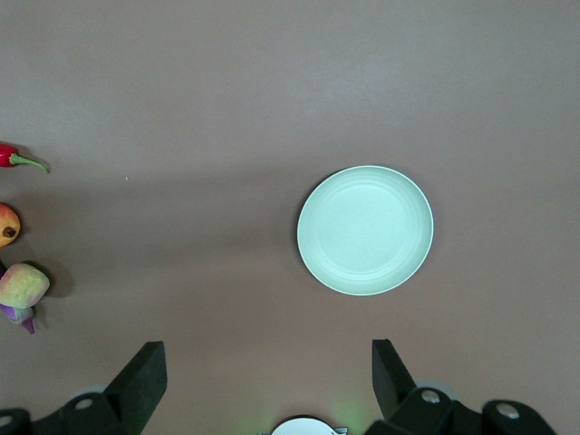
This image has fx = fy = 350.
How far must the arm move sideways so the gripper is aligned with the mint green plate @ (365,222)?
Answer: Close to 14 cm to the right.
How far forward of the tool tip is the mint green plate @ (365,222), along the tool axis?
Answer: Around 43 cm forward.
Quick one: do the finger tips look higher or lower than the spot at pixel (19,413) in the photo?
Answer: In the photo, the finger tips appear higher than the spot at pixel (19,413).
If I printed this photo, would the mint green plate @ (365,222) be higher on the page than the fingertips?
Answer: Yes.
